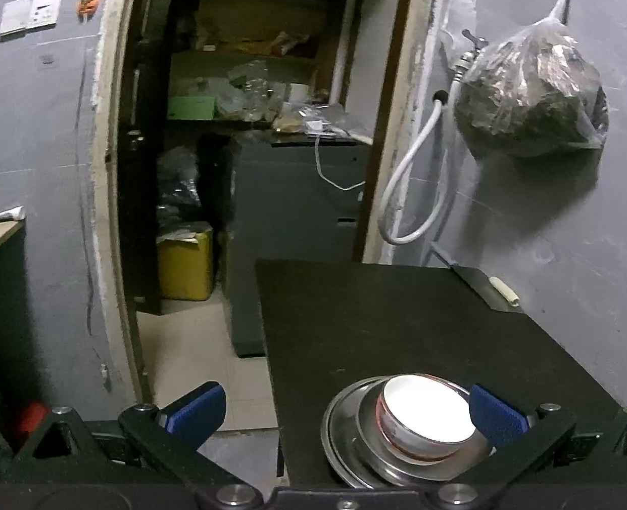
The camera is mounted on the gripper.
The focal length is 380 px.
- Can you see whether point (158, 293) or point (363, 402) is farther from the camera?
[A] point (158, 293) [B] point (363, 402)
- A
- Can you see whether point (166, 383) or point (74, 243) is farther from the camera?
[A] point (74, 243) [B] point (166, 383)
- B
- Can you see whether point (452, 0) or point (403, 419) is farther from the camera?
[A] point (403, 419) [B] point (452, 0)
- B
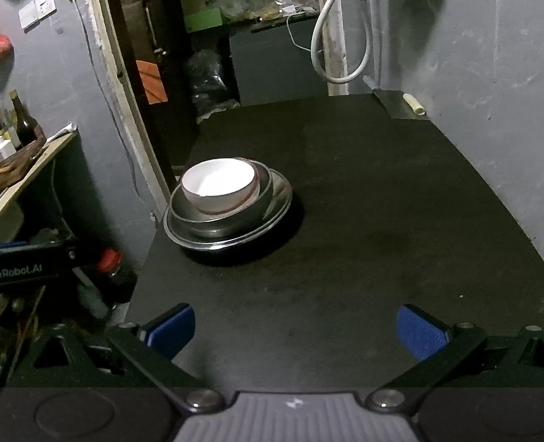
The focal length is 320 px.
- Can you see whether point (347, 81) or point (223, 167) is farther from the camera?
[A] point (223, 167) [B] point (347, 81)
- B
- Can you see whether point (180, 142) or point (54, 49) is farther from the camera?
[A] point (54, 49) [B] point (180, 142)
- B
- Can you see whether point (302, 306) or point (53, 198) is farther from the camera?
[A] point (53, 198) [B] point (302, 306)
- A
